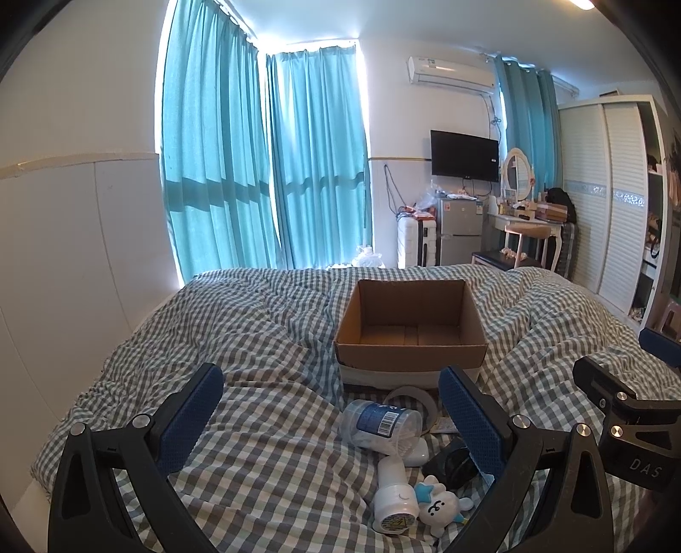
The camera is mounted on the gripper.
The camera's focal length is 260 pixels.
The white bottle at <393, 495> and the plush toy at <439, 503> sit about 0.056 metres from each other.
The estimated depth of the plush toy at <439, 503> from the camera is 0.185 metres.
The distance from the camera to the cardboard box at <411, 328> is 0.526 metres.
Straight-line distance, the checked bed cover at <254, 340> to the cardboard box at <411, 328>: 0.314 metres.
The estimated depth of the white bottle at <393, 495> from the camera is 0.190 metres.
The distance separating the point at <381, 109> and the point at <403, 452> is roughly 2.551 metres.
